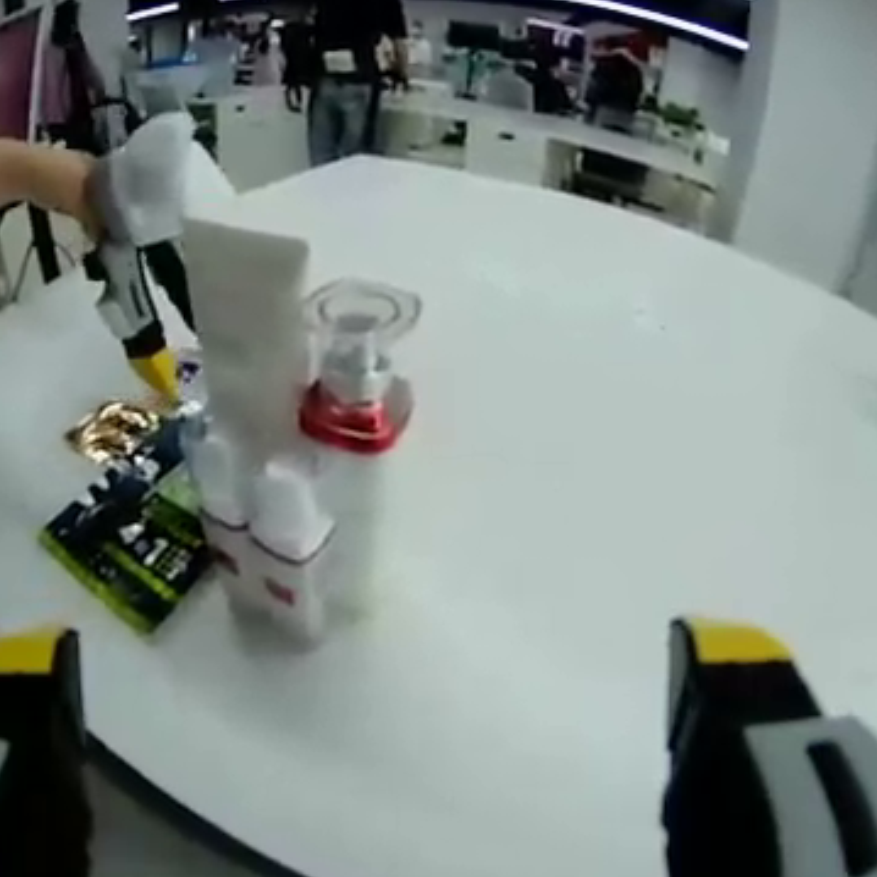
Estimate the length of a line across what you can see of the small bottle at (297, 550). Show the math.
Actual size ≈ 2.9 cm
Opposite edges: (253, 547), (326, 553)
Size in pixels = √((326 - 253)² + (553 - 547)²) = 73 px
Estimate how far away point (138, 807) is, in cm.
15.9
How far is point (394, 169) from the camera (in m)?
1.026
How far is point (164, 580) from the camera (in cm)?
25.4
